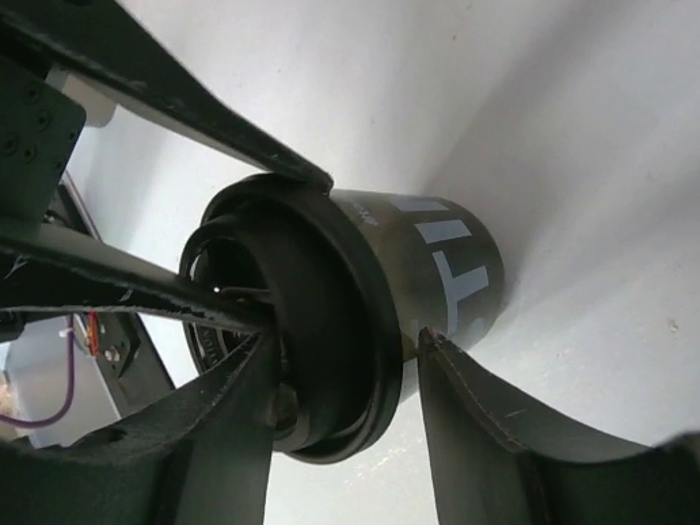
**Question:** Please tell me the depth of the cup wall at column 449, row 266 as seen from the camera. (Unit: centimetres)
**Answer:** 18.7 cm

**Question:** Please tell me the depth of the lid at column 335, row 328 as seen from the camera. (Unit: centimetres)
**Answer:** 14.6 cm

**Question:** Please tell me the depth of point column 457, row 396 as seen from the camera. (Unit: centimetres)
**Answer:** 9.2 cm

**Question:** Please tell me the depth of point column 398, row 177 as seen from the camera. (Unit: centimetres)
**Answer:** 25.4 cm

**Question:** Please tell me the depth of point column 246, row 149 as seen from the camera. (Unit: centimetres)
**Answer:** 14.6 cm

**Question:** Please tell me the depth of point column 509, row 365 as seen from the camera. (Unit: centimetres)
**Answer:** 22.5 cm

